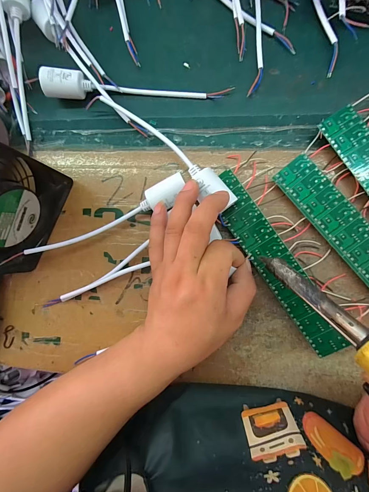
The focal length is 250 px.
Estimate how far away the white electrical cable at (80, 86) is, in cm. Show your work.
Edges: (37, 75), (222, 96)
Physical size ≈ 20.5 cm
Size in the image = √((222 − 37)² + (96 − 75)²) = 186 px
Distance = focal length × physical size / size in the image = 250 × 20.5 / 186 = 27.6 cm
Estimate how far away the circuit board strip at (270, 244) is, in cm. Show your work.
Edges: (219, 175), (342, 348)
Physical size ≈ 21.0 cm
Size in the image = √((342 − 219)² + (348 − 175)²) = 212 px
Distance = focal length × physical size / size in the image = 250 × 21.0 / 212 = 24.8 cm
